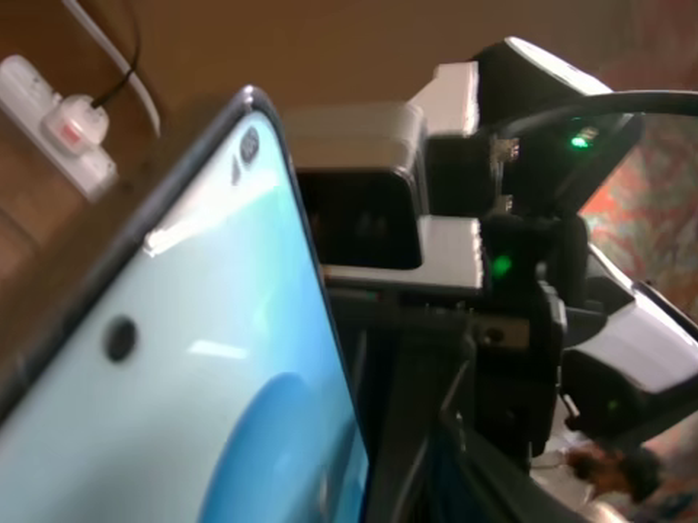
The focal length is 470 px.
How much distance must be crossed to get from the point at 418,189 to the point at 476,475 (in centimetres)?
6.7

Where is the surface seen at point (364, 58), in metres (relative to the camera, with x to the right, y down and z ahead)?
(0.025, -0.341, 0.794)

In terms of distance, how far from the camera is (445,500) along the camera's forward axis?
0.082 m

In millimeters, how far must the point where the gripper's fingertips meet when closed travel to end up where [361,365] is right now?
51

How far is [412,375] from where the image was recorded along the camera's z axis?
0.431 feet

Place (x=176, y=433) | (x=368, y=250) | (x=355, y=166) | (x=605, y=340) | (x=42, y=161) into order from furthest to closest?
(x=42, y=161) > (x=605, y=340) > (x=368, y=250) > (x=355, y=166) > (x=176, y=433)

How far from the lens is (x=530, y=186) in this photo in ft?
0.629

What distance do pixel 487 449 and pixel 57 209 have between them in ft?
1.571

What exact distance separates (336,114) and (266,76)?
2.418 feet

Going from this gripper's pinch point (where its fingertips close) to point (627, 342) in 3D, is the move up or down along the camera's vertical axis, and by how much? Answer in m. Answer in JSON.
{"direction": "down", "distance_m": 0.022}

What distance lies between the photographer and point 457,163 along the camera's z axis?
0.385 ft

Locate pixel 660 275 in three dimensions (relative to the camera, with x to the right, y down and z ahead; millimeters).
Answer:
(1700, 75, 2656)

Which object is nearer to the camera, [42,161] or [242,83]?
[42,161]

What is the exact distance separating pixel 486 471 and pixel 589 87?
0.159 m

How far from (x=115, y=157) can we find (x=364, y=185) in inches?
22.34

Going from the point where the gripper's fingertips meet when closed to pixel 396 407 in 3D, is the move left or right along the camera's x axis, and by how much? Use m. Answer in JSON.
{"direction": "right", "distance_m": 0.019}

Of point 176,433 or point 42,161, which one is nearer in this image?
point 176,433

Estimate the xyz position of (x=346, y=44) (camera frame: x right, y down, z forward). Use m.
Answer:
(-0.004, -0.361, 0.781)

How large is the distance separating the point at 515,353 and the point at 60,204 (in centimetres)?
45.4

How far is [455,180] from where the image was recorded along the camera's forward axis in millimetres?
120

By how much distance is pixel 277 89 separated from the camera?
798mm

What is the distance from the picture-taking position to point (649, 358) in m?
0.360

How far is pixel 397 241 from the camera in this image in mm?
130

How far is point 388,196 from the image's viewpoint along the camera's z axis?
114 mm

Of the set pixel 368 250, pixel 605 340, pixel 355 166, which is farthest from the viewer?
pixel 605 340

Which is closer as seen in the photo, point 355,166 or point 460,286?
point 355,166

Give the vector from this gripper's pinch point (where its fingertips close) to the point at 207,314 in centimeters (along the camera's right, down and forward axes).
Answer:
(-1.3, -2.7, -3.2)
